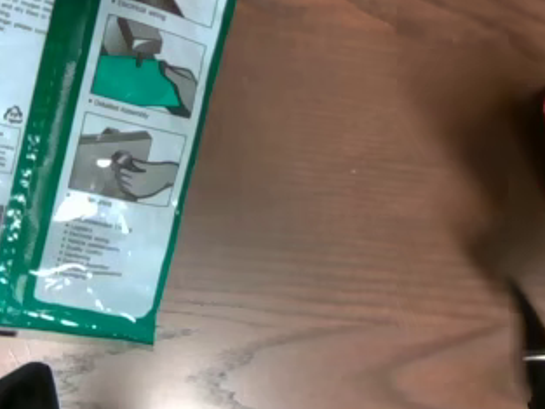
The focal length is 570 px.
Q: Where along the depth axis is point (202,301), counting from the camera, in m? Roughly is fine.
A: ~0.33 meters
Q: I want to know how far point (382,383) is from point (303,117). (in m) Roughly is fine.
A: ~0.19 meters
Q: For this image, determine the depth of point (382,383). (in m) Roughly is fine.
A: ~0.38 meters
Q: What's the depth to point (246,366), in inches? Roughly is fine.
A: ~14 inches
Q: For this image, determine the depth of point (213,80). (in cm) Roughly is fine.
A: ~30 centimeters
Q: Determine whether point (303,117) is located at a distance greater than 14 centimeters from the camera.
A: yes
